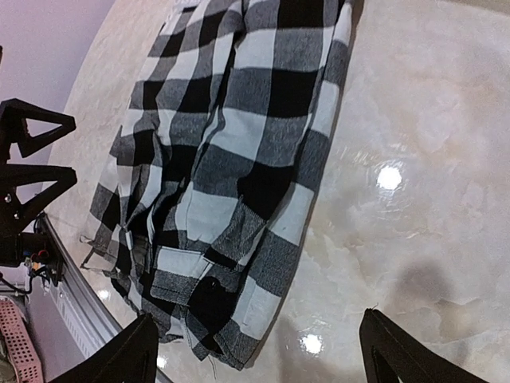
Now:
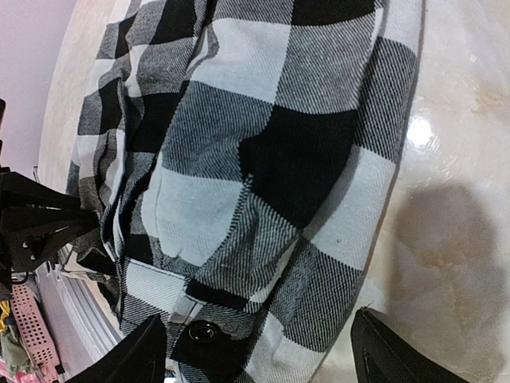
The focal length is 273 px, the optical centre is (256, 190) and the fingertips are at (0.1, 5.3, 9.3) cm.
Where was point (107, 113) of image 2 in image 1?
[140, 152]
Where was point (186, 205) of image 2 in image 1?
[206, 210]
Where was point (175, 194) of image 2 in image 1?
[201, 204]
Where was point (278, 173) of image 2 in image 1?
[256, 194]
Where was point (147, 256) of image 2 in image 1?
[174, 243]
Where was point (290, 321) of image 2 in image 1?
[259, 275]
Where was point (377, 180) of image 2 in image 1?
[303, 199]
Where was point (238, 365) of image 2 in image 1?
[228, 311]
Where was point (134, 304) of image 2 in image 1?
[162, 274]
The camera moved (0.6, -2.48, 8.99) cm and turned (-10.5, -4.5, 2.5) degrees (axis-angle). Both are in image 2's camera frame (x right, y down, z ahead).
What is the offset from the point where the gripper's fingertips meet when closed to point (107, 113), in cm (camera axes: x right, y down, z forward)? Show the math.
Match in image 1: (140, 152)
Lens distortion: too large to triangulate
Estimated depth ≈ 16.9 cm
Right of the camera ≈ -10.6 cm
Down from the camera ≈ -5.5 cm
From the fingertips = (right, down, depth) - fingertips = (-10.6, -5.5, 16.9) - (0.1, 5.3, 9.3) = (-10.7, -10.8, 7.6) cm
Would the fingertips close on that exact spot? no
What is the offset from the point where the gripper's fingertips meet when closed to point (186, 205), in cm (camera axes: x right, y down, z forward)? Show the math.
Match in image 1: (206, 210)
Lens distortion: small
Corrected for the turn = (206, 210) rotated by (10.5, 4.5, -2.5) degrees = (228, 162)
Parallax in y = 162 - 205 = -43 px
Pixels from centre = 162 - 190 = -28 px
Depth = (focal length * move down - pixels from centre * move ahead) / parallax = (273 * (-2.48) - (-28) * 8.99) / (-43) = (-677.04 - (-251.72)) / (-43) = -425.32 / (-43) = 9.9 cm
Right of the camera = (x - centre x) * depth / focal length = (186 - 256) * 9.9 / 273 = -2.5 cm
Down from the camera = (y - centre y) * depth / focal length = (205 - 190) * 9.9 / 273 = 0.5 cm
From the fingertips = (right, down, depth) - fingertips = (-2.5, 0.5, 9.9) - (0.1, 5.3, 9.3) = (-2.6, -4.8, 0.6) cm
Would the fingertips close on that exact spot? no
